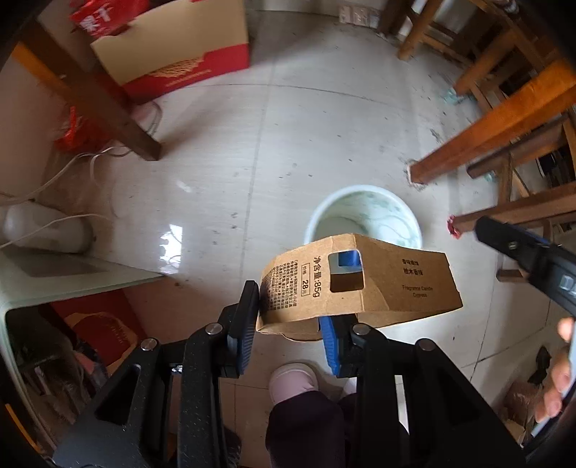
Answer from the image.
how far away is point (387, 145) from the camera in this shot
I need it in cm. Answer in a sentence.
The z-distance from the camera to point (387, 145) is 43.5 cm.
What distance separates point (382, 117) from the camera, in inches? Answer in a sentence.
In this image, the depth of point (382, 117) is roughly 17.4 in.
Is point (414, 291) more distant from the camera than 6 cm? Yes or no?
yes
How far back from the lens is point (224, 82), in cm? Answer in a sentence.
Looking through the camera, point (224, 82) is about 42.3 cm away.
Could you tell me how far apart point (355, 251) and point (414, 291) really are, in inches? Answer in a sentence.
Between point (355, 251) and point (414, 291), the distance is 1.5 in.
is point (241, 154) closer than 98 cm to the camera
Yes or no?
yes
